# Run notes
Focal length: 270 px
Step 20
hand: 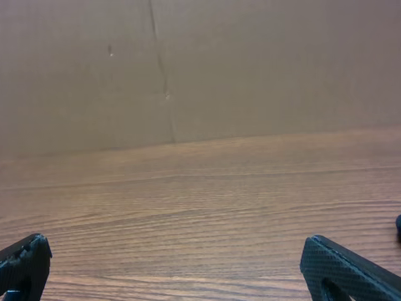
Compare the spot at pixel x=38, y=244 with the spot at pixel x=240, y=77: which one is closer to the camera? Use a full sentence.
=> Of the two, the spot at pixel x=38, y=244 and the spot at pixel x=240, y=77, the one nearest the camera is the spot at pixel x=38, y=244.
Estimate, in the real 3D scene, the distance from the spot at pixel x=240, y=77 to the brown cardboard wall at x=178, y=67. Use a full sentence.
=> The distance separating the spot at pixel x=240, y=77 and the brown cardboard wall at x=178, y=67 is roughly 13.1 cm.
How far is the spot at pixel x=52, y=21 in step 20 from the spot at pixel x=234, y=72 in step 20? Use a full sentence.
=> Going straight from the spot at pixel x=52, y=21 in step 20 to the spot at pixel x=234, y=72 in step 20 covers 38.6 cm.
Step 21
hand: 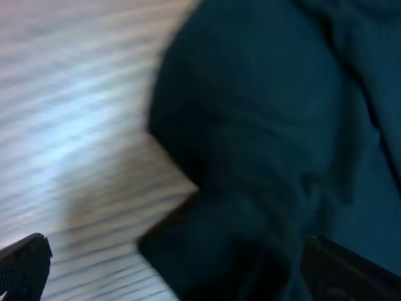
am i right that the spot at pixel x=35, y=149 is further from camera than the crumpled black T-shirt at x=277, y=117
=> no
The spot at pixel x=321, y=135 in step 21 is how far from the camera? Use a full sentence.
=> The spot at pixel x=321, y=135 in step 21 lies at roughly 19.6 cm from the camera.
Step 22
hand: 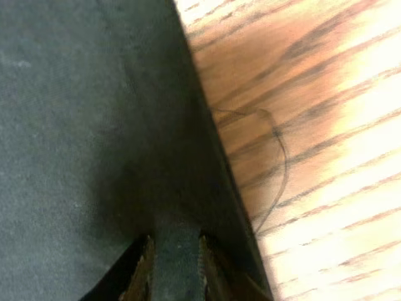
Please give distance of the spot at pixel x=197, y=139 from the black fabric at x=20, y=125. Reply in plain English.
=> Straight-line distance, the spot at pixel x=197, y=139 to the black fabric at x=20, y=125: 5.6 cm.
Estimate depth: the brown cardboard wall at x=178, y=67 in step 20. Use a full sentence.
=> Relative to the camera, the brown cardboard wall at x=178, y=67 in step 20 sits at a depth of 56.2 cm.
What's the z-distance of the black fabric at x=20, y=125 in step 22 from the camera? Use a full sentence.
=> The camera sees the black fabric at x=20, y=125 in step 22 at a depth of 8.1 cm.
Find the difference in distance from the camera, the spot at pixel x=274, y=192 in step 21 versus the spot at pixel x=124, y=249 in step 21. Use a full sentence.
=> Along the depth axis, the spot at pixel x=274, y=192 in step 21 lies beyond the spot at pixel x=124, y=249 in step 21 by 2.6 cm.
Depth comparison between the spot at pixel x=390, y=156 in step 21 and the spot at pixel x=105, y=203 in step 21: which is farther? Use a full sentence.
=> Of the pair the spot at pixel x=390, y=156 in step 21 and the spot at pixel x=105, y=203 in step 21, the one farther out is the spot at pixel x=390, y=156 in step 21.
